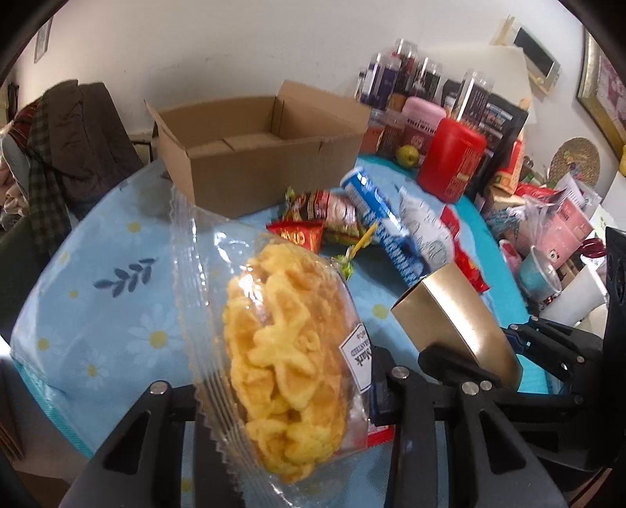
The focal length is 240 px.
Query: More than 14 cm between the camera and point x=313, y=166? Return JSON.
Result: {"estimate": true}
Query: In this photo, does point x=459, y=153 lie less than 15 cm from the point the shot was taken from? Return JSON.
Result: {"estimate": false}
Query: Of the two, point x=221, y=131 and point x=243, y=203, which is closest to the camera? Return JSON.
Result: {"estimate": "point x=243, y=203"}
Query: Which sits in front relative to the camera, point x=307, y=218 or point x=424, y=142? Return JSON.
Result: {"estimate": "point x=307, y=218"}
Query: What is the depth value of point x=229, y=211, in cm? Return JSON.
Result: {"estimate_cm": 23.7}
